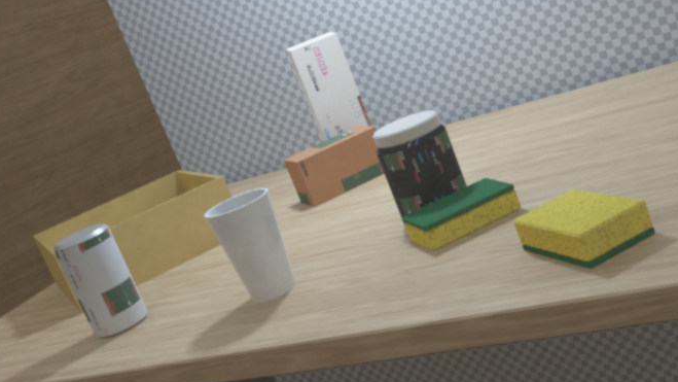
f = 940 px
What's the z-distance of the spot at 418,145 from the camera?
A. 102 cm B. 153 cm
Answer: A. 102 cm
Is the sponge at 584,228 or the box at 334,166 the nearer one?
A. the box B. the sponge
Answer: B. the sponge
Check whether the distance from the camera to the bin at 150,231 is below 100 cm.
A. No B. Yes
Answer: A. No
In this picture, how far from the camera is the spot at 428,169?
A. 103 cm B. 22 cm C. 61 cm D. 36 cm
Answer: A. 103 cm
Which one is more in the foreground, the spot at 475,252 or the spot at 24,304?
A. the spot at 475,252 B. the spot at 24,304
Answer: A. the spot at 475,252
